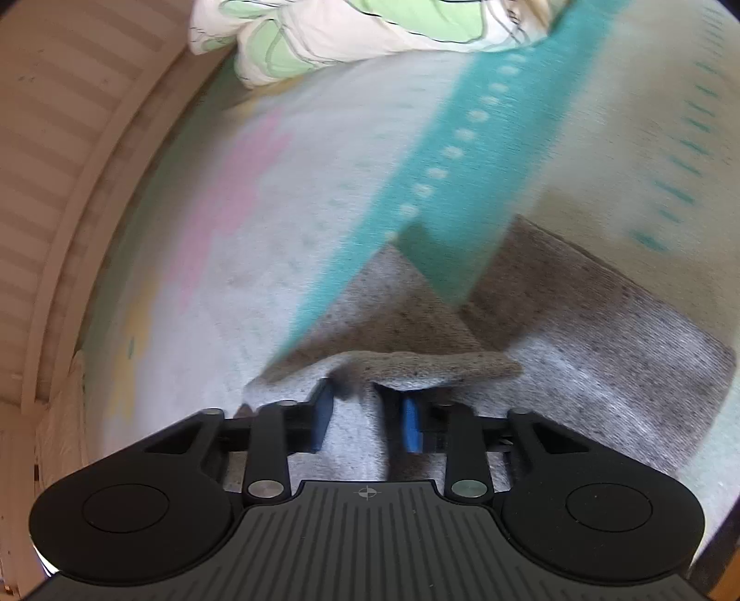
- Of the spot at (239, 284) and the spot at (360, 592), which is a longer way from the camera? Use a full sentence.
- As for the spot at (239, 284) and the spot at (360, 592), the farther away is the spot at (239, 284).
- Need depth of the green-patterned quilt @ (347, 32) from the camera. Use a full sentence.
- In camera coordinates, the green-patterned quilt @ (347, 32) has a depth of 10.0 inches.
